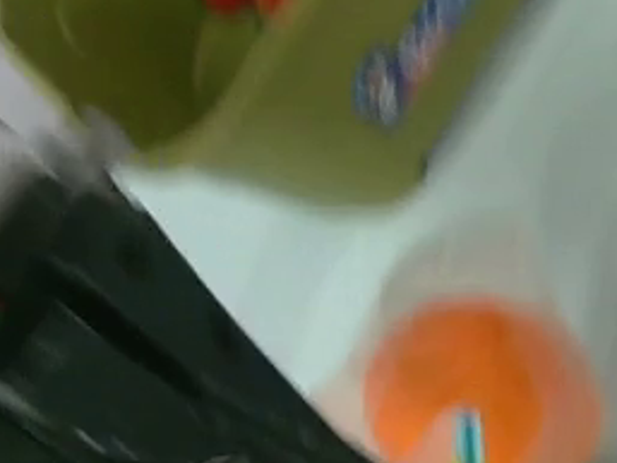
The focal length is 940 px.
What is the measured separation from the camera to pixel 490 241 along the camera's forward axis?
1.764ft

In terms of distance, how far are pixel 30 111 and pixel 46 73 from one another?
23.2 centimetres

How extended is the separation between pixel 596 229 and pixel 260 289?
25.2 centimetres

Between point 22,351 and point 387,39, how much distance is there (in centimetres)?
31.7

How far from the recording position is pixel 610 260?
0.481 metres

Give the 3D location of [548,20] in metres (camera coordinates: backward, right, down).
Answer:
(-0.555, 0.141, -0.124)

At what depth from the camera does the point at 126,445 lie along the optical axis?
22.7 cm

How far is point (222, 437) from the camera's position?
24.0cm

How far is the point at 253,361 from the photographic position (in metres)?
0.244

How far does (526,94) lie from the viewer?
1.803ft

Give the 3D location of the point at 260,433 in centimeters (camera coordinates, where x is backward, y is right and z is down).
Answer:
(-24.2, -1.2, 5.1)

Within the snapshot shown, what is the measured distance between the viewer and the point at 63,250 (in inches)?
8.58

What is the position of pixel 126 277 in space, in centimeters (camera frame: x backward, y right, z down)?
(-22.8, -4.1, 1.1)

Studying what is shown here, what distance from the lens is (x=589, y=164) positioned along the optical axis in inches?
19.96

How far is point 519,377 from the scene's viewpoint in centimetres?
34.0

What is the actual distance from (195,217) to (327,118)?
0.248 meters

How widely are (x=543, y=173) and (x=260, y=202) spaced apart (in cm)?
22.6

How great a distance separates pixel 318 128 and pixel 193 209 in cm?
24.6
